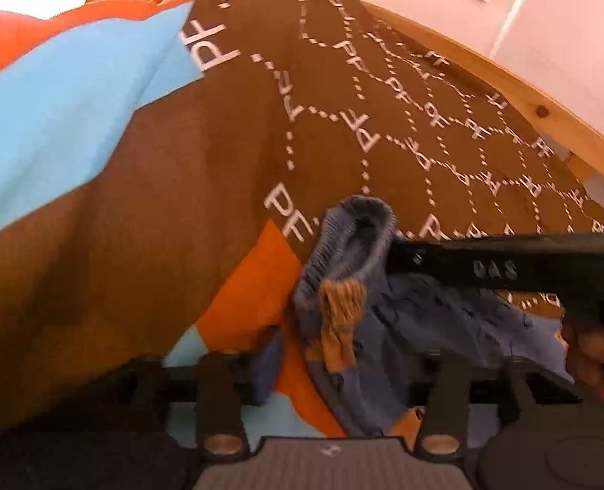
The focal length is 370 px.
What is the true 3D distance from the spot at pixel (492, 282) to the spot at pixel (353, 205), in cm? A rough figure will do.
Just about 9 centimetres.
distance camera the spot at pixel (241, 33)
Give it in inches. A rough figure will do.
7 inches, roughly.
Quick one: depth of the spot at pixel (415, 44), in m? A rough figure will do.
0.44 metres or so.
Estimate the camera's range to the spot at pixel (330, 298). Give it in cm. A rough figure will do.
About 15 centimetres from the camera.
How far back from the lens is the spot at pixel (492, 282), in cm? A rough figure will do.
Around 14 centimetres.
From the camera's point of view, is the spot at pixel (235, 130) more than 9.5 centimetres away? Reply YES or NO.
YES
